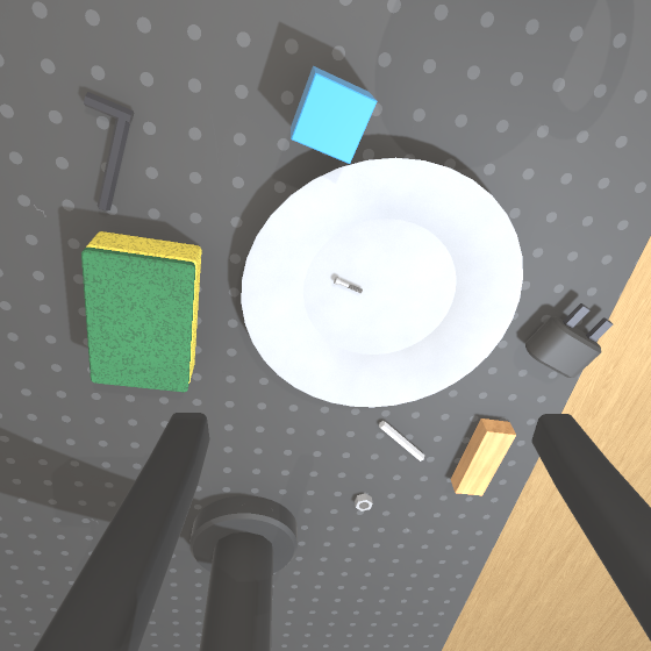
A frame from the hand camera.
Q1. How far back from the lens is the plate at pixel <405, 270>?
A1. 306 mm, roughly.

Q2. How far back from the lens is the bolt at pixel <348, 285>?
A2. 305 mm, roughly.

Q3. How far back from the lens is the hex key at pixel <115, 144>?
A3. 255 mm, roughly.

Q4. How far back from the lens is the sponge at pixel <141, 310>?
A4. 282 mm, roughly.

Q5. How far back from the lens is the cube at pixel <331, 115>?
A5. 231 mm, roughly.

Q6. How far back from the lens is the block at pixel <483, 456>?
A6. 383 mm, roughly.

